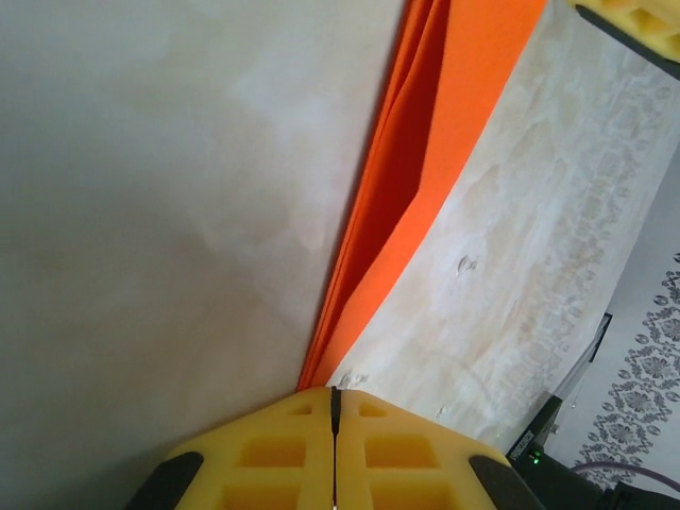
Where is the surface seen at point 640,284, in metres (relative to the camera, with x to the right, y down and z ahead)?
(0.398, 0.033, 0.535)

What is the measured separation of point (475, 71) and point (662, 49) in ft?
0.142

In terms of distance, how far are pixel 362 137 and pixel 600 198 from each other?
0.744 ft

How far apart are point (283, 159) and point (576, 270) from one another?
0.261 meters

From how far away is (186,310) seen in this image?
6.1 centimetres

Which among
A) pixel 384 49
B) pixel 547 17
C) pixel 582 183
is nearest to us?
pixel 384 49

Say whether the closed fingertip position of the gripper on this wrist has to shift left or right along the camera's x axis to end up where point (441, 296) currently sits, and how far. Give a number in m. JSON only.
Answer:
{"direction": "right", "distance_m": 0.032}

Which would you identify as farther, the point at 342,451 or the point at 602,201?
the point at 602,201

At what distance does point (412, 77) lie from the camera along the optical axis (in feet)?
0.250

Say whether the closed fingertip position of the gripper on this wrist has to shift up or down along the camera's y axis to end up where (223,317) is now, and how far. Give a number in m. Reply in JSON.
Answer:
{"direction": "up", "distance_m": 0.025}

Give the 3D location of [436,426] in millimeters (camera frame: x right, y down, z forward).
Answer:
(18, 30, 74)

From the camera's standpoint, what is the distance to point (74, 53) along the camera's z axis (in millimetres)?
40

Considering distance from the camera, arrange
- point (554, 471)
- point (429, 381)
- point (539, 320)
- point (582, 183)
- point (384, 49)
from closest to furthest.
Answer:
point (384, 49) < point (429, 381) < point (582, 183) < point (539, 320) < point (554, 471)

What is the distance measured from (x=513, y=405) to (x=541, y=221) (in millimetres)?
162

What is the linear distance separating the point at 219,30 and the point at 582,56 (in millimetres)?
137

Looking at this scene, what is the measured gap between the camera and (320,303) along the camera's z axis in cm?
8.4

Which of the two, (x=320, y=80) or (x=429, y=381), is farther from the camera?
(x=429, y=381)

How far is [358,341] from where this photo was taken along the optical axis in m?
0.100

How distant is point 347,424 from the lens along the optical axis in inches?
2.90

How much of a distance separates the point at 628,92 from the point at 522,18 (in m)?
0.145

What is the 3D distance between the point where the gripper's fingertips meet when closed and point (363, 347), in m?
0.017

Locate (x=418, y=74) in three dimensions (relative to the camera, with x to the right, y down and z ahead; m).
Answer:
(0.016, -0.034, 0.077)

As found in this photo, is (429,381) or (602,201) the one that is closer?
(429,381)

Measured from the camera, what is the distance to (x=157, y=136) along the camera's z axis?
0.049 m

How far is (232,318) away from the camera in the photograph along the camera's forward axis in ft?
0.223

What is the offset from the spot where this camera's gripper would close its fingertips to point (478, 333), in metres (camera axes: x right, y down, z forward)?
(0.057, -0.005, 0.072)

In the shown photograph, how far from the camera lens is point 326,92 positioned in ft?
0.213
